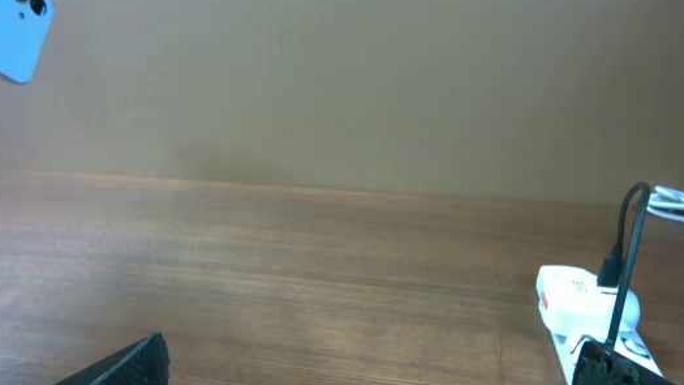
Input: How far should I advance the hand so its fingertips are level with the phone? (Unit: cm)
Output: Roughly 22 cm.
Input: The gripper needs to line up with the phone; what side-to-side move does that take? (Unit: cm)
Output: Left: 24 cm.
